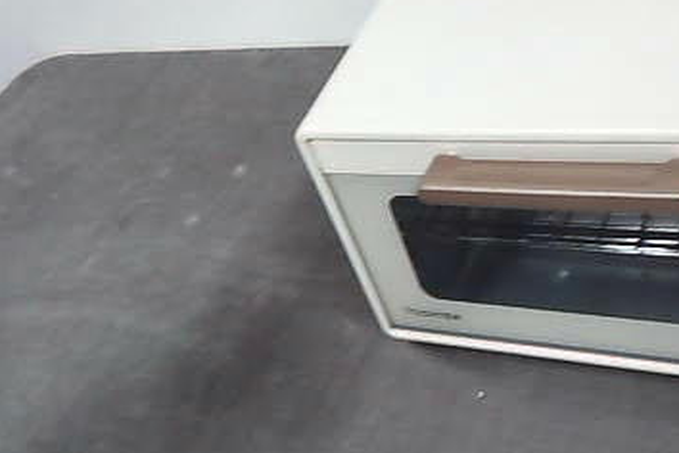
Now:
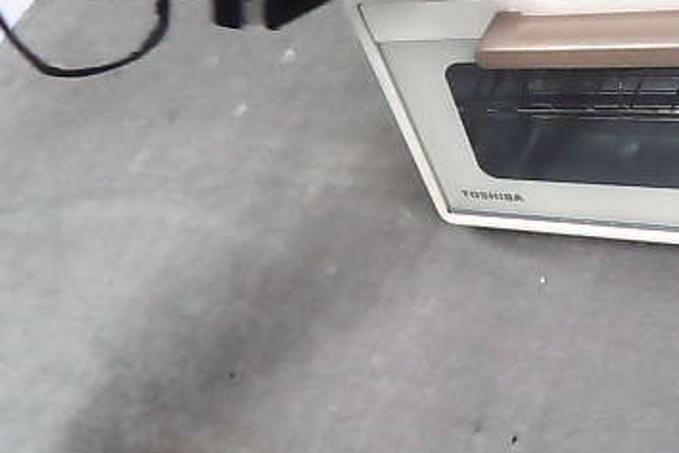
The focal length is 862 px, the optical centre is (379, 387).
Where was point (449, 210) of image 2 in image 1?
[391, 325]
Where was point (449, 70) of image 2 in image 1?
[393, 200]
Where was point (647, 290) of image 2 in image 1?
[578, 406]
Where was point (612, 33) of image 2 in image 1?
[542, 180]
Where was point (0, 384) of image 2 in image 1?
out of view
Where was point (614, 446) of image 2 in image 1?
out of view
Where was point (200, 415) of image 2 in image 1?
out of view
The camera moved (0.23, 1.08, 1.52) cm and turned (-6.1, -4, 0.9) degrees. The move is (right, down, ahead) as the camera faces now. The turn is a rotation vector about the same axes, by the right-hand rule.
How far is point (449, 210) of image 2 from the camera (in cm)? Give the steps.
Same point in image 1: (391, 325)
Lens distortion: small
With the camera's turn undone = (391, 325) rotated by (6.1, 4, -0.9) degrees = (450, 231)
Parallax in y = 231 - 210 = 21 px
Pixels from centre = 231 - 387 = -156 px
Depth = (focal length × move down - pixels from centre × move ahead) / parallax = (862 × 1.08 - (-156) × 1.52) / 21 = (930.96 - (-237.12)) / 21 = 1168.08 / 21 = 55.6 cm
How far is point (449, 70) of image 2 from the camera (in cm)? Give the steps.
Same point in image 1: (393, 200)
Lens distortion: small
With the camera's turn undone = (393, 200) rotated by (6.1, 4, -0.9) degrees = (451, 100)
Parallax in y = 100 - 70 = 30 px
Pixels from centre = 100 - 387 = -287 px
Depth = (focal length × move down - pixels from centre × move ahead) / parallax = (862 × 1.08 - (-287) × 1.52) / 30 = (930.96 - (-436.24)) / 30 = 1367.2 / 30 = 45.6 cm
